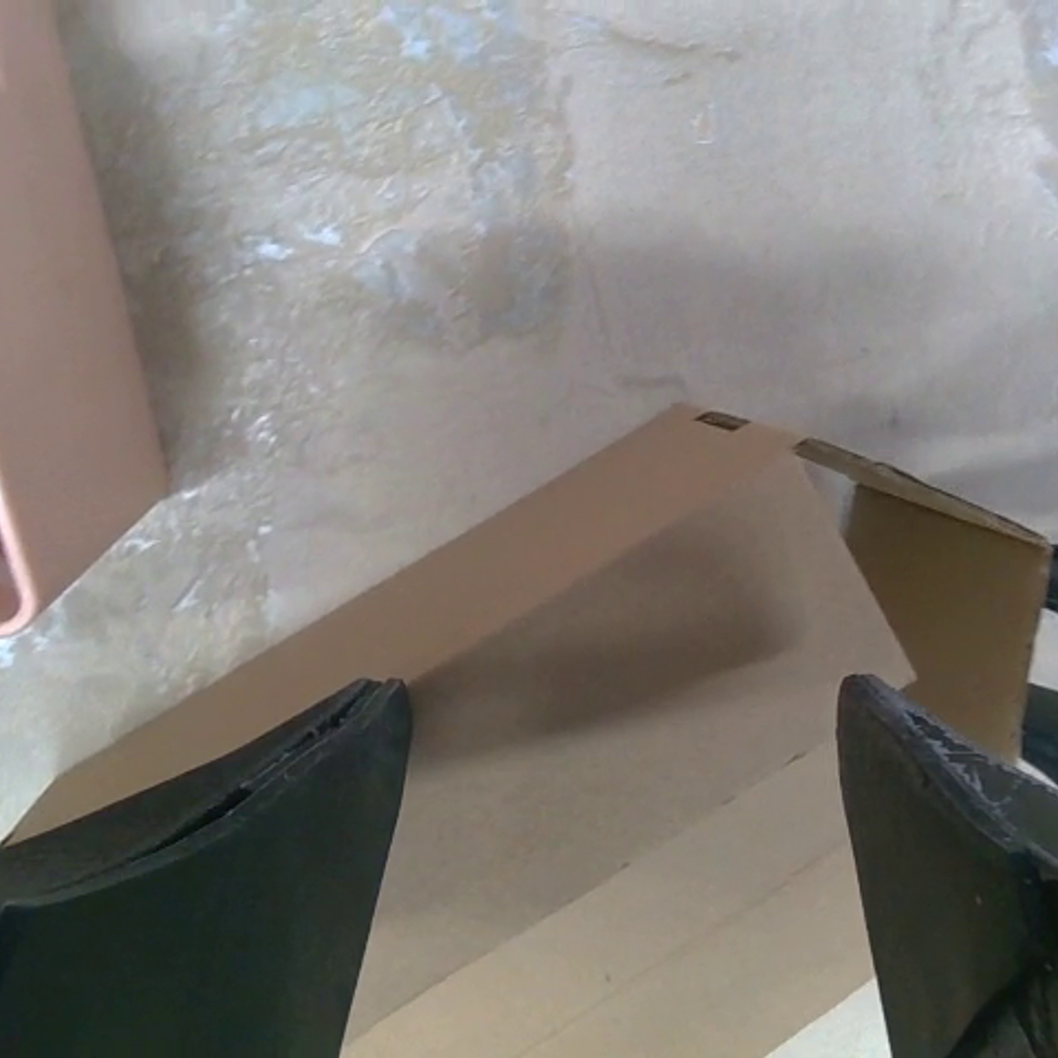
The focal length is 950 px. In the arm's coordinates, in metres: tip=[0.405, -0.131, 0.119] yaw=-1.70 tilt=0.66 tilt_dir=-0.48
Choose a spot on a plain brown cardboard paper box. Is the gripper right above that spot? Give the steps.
Plain brown cardboard paper box: pixel (624, 638)
Where the gripper would land: (604, 673)
Gap right in the image ≈ 0.003 m
Gap up in the image ≈ 0.006 m
Image right, in the arm's axes = (cos(yaw), sin(yaw)) = (cos(-1.70), sin(-1.70)) = (-0.129, -0.992)
Image up, in the arm's axes = (-sin(yaw), cos(yaw)) = (0.992, -0.129)
Move = gap right × image right + gap up × image up = 0.003 × (-0.129, -0.992) + 0.006 × (0.992, -0.129) = (0.006, -0.004) m
Goal = tip + move = (0.405, -0.131) + (0.006, -0.004) = (0.411, -0.135) m
Length of the move = √(0.006² + (-0.004)²) = 0.007 m
Lined up (within 0.02 m)? 0.007 < 0.02, so yes
